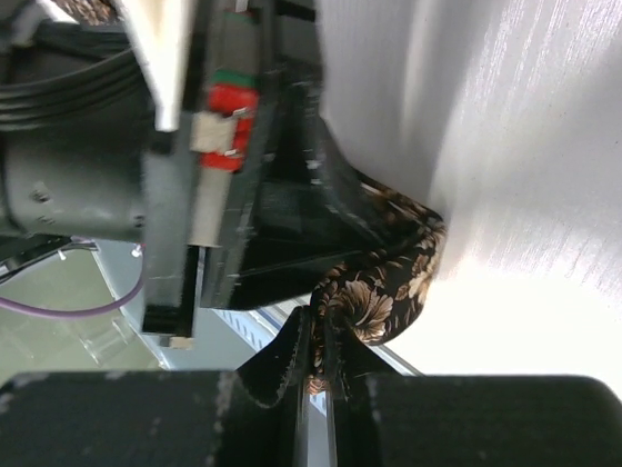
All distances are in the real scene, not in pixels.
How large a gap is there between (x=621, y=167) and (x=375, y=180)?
98 mm

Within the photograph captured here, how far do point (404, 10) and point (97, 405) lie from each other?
149 mm

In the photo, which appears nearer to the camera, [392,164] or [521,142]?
[521,142]

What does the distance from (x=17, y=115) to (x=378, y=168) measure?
13.5 cm

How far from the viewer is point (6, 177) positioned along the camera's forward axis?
10.3cm

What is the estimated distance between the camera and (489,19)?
0.122 metres

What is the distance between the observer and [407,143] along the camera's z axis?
0.169 metres

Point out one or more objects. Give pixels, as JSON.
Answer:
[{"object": "flowery tie", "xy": [388, 284]}]

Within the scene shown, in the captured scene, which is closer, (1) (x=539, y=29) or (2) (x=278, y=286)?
(1) (x=539, y=29)

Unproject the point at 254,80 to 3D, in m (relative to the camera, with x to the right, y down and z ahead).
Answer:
(-0.010, -0.029, 0.079)

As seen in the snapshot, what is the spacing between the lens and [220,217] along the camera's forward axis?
9.7 centimetres

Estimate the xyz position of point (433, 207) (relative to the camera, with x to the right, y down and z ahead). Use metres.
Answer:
(0.052, -0.012, 0.177)

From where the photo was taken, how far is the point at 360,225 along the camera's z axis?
0.151 meters

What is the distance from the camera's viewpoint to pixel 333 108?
0.191 m

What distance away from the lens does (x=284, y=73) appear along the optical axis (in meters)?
0.084

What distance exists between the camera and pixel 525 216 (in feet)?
0.479

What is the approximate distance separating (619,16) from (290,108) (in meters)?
0.084

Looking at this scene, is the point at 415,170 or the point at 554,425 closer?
the point at 554,425
